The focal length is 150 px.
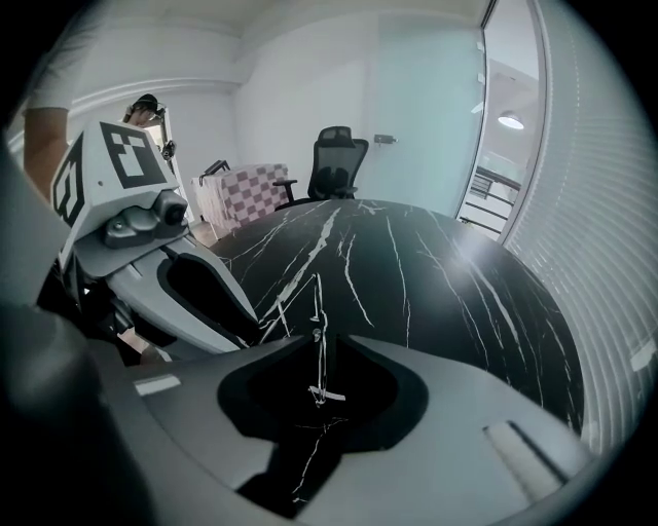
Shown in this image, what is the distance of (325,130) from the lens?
1.13m

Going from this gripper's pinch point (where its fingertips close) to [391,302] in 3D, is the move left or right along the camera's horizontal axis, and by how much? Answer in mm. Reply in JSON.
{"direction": "right", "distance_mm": 91}

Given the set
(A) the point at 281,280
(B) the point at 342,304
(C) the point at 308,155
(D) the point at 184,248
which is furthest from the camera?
(C) the point at 308,155

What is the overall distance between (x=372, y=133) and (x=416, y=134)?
404 millimetres

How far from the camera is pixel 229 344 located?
0.09 m

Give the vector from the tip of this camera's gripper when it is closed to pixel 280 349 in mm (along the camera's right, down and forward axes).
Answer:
(-21, -1, -27)

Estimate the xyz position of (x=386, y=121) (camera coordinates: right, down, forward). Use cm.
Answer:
(52.4, -124.0, 107.7)

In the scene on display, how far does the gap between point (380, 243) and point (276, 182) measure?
3.894 ft

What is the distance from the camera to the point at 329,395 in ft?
0.39

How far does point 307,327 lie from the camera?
0.546 feet

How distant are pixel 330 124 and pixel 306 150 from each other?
0.41 metres

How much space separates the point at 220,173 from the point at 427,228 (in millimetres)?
1506

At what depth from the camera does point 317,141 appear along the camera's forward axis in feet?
4.01

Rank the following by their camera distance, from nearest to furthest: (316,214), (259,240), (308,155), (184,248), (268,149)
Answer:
(184,248) < (259,240) < (316,214) < (308,155) < (268,149)

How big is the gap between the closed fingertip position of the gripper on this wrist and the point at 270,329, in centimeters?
8.6

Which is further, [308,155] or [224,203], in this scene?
[308,155]

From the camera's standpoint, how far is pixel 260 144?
1796 millimetres

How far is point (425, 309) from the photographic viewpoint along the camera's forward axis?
182mm

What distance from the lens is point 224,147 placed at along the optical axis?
6.362 ft

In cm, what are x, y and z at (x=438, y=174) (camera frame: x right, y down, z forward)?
(100.7, -77.4, 113.2)

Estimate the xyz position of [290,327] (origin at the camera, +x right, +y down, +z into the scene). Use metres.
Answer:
(-0.043, 0.078, 0.166)

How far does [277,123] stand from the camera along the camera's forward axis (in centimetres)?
153.4

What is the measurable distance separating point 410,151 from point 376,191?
50.7cm

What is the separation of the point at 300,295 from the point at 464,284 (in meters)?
0.27

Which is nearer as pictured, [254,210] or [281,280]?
[281,280]

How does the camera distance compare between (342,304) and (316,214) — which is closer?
(342,304)

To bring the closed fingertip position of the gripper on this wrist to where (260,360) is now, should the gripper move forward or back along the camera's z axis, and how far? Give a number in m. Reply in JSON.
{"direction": "back", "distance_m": 0.039}
